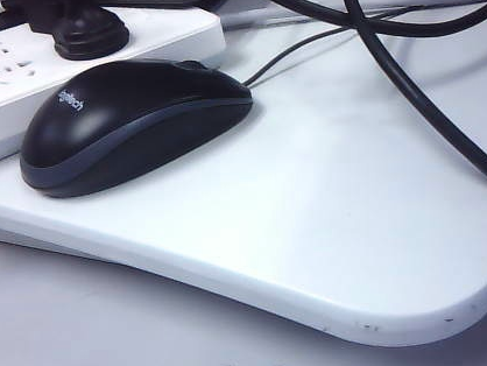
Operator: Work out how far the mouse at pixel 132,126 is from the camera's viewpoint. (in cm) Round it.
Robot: approx. 23 cm
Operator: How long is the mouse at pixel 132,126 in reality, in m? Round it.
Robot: approx. 0.10 m
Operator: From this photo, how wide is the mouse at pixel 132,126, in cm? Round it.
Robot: approx. 6 cm
